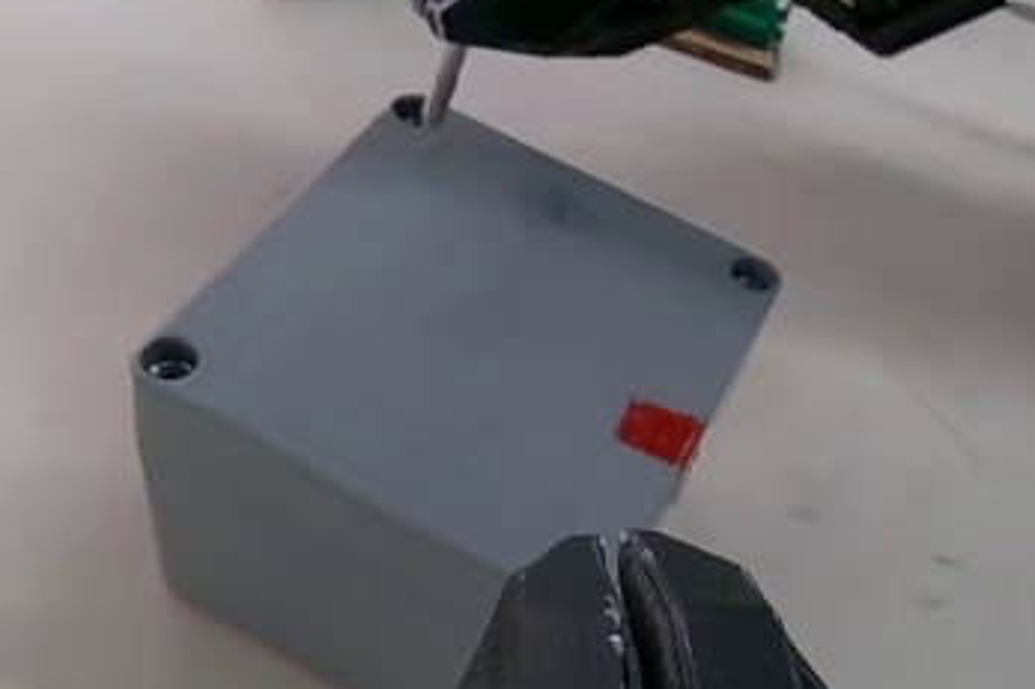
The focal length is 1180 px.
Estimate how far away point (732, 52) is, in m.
0.307
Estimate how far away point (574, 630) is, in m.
0.077
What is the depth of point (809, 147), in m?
0.297
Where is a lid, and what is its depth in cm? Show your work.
Location: (469, 284)
Edge pixels: (268, 226), (697, 449)
Apparent size = √((697 − 268)² + (449 − 226)²) = 483 px
Real size ≈ 6.9 cm
Depth = focal length × real size / apparent size = 1180 × 6.9 / 483 = 16.9 cm
